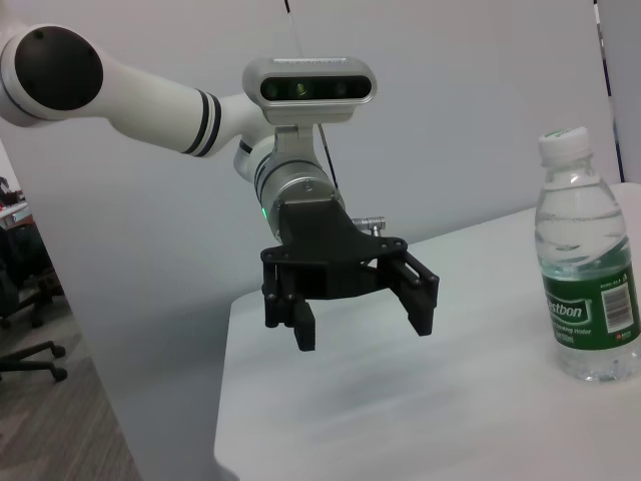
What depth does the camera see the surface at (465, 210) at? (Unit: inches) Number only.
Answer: 34.9
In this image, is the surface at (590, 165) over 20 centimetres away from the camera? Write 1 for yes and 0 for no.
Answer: 1
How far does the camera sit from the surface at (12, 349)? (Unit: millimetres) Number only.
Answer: 3210
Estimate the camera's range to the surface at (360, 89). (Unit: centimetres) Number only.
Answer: 42.6
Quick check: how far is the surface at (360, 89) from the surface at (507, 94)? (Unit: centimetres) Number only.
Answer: 48.0
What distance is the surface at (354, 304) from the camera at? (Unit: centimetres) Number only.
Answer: 71.7
